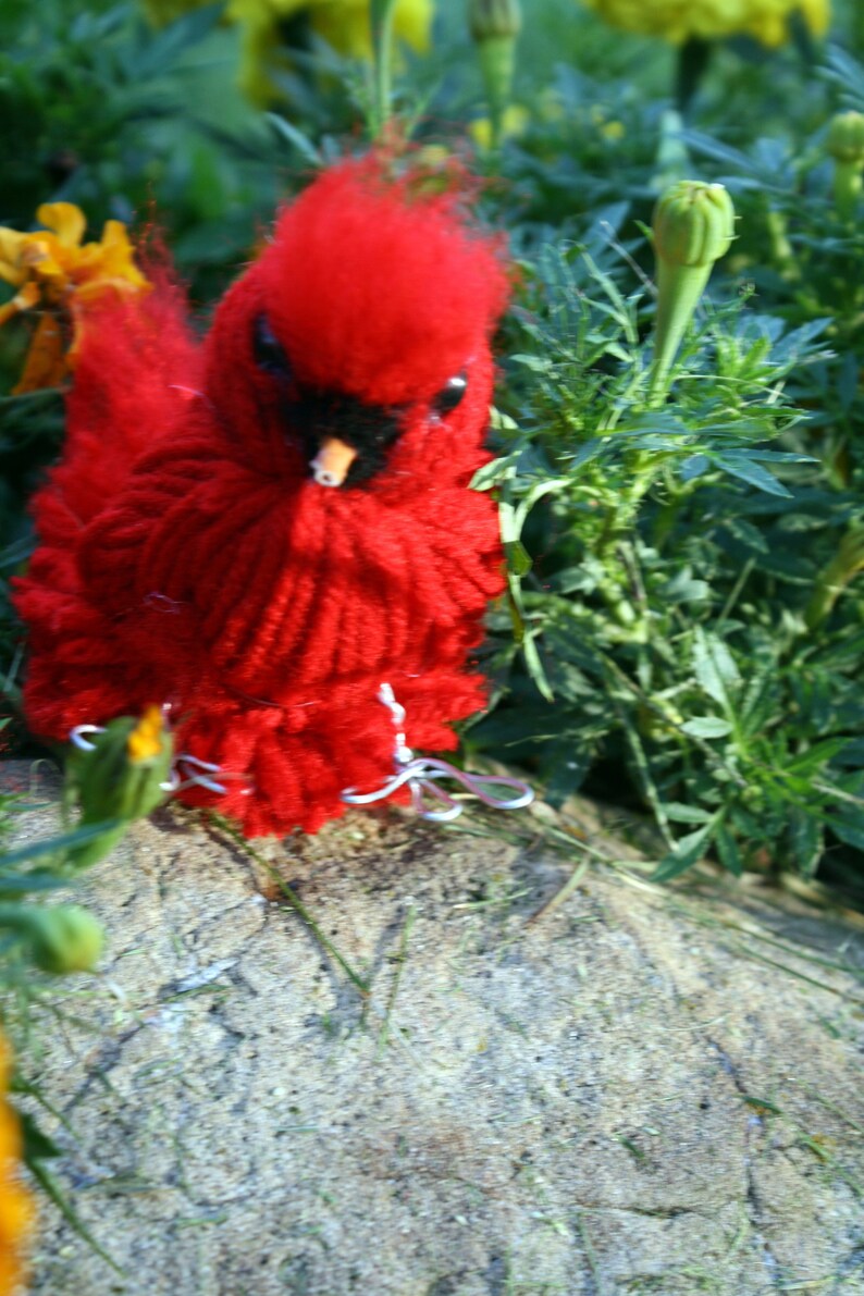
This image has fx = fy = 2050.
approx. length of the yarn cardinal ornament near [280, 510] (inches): 4.2
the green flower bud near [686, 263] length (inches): 1.4
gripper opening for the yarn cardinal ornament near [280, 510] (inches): 2.9
